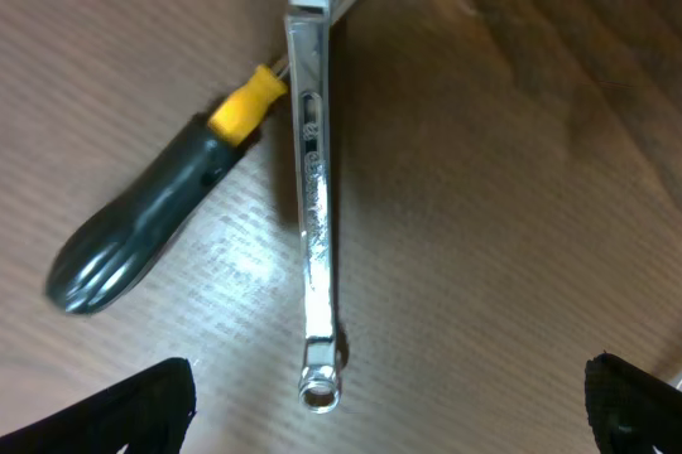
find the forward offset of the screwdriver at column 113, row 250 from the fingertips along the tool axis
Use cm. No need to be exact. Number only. 4
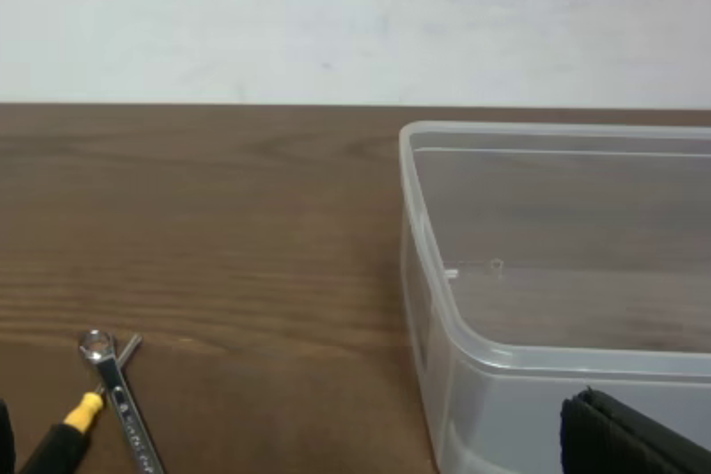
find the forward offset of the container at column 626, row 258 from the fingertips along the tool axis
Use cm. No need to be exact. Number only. 26
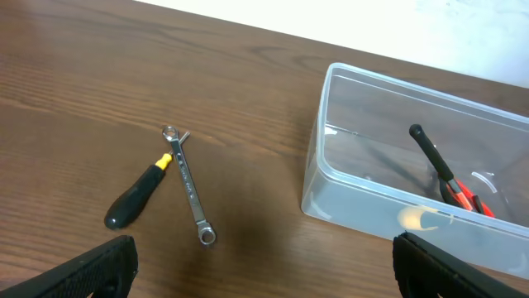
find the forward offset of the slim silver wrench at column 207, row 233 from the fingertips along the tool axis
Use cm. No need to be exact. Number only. 14
